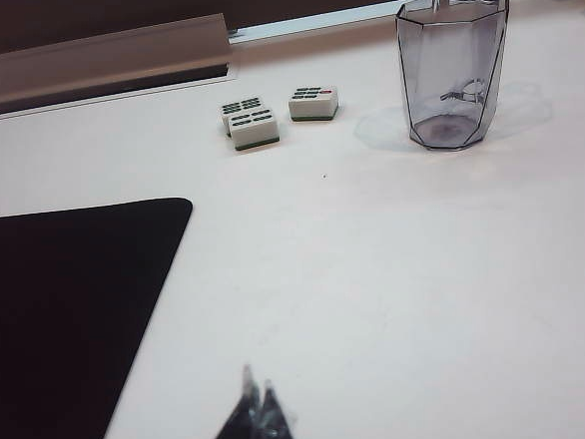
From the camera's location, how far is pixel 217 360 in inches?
9.67

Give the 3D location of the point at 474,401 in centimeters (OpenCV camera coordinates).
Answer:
(8.2, 8.2, 20.4)

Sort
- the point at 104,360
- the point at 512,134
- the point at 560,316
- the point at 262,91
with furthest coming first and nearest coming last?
the point at 262,91, the point at 512,134, the point at 104,360, the point at 560,316

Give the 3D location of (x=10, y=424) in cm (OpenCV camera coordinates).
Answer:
(-14.3, 10.4, 23.3)

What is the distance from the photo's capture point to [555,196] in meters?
0.304

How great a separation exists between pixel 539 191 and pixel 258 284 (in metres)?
0.204

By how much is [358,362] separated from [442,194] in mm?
153

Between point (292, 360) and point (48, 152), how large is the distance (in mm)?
401

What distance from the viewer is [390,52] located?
569mm

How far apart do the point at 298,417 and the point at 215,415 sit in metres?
0.041

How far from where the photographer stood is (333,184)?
361 millimetres

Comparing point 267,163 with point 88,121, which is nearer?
point 267,163

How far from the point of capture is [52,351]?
0.268 meters

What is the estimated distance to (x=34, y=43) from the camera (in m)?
0.687

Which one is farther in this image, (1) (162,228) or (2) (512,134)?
(2) (512,134)

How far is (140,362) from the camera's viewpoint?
0.254 metres

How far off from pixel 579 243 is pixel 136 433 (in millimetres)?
265

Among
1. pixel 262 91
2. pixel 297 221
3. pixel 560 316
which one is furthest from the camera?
pixel 262 91

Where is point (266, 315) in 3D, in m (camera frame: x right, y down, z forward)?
(-0.015, 0.056, 0.265)

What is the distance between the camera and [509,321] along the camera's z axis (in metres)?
0.234

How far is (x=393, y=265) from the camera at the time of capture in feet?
0.915

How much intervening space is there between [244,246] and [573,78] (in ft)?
1.186

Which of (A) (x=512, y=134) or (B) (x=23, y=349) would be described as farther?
(A) (x=512, y=134)
